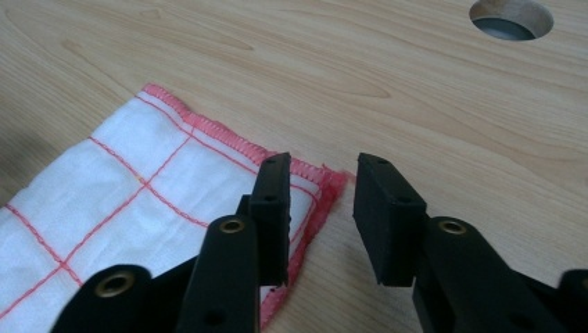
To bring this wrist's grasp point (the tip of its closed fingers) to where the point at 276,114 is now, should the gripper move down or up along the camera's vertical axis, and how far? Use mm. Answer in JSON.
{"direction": "up", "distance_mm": 37}

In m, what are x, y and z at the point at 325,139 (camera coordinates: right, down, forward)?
(0.017, -0.014, 0.164)

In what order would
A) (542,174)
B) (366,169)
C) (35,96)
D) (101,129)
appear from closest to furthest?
(366,169) → (542,174) → (101,129) → (35,96)

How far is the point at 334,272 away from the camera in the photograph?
12.7cm

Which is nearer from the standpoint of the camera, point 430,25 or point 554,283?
point 554,283

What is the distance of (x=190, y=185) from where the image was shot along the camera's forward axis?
148 millimetres

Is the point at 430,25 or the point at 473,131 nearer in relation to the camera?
the point at 473,131

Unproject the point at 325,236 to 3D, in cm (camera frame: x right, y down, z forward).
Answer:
(1.4, 3.1, 13.2)

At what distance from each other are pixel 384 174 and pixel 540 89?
14.8 cm

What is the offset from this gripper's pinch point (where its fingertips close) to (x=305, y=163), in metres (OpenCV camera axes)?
(-0.003, -0.008, 0.034)

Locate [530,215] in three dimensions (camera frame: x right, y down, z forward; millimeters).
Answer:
(105, 22, 132)

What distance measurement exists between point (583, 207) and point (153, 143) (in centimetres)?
21.0

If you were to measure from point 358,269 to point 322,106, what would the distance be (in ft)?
0.30

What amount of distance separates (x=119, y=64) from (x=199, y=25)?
0.06m

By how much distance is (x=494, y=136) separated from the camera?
0.15 m

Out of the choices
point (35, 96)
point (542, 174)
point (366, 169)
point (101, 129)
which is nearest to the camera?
point (366, 169)

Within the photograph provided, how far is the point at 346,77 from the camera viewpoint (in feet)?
0.61

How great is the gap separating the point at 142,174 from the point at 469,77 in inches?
7.61

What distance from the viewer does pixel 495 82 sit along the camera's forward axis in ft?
0.57

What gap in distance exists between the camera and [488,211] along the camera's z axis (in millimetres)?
135

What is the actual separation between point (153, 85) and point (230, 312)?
0.579ft

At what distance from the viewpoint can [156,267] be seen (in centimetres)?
11.4

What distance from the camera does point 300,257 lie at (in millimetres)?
130

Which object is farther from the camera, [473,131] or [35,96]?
[35,96]

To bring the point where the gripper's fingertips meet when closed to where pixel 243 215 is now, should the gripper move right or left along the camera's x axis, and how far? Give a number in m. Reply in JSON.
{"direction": "left", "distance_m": 0.022}

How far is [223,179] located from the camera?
144mm

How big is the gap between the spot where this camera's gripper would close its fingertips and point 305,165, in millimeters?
28
